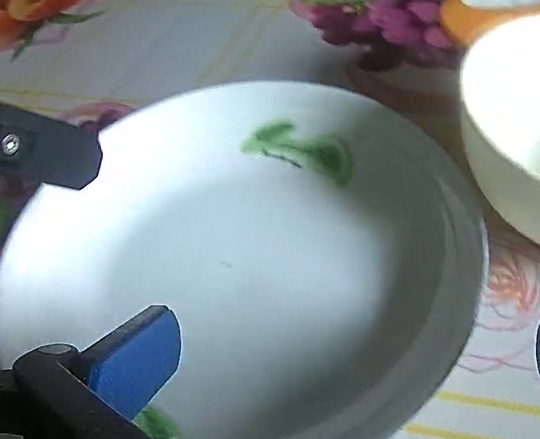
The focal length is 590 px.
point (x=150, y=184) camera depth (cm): 25.1
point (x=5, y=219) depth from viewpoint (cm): 27.4
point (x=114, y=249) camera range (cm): 23.8
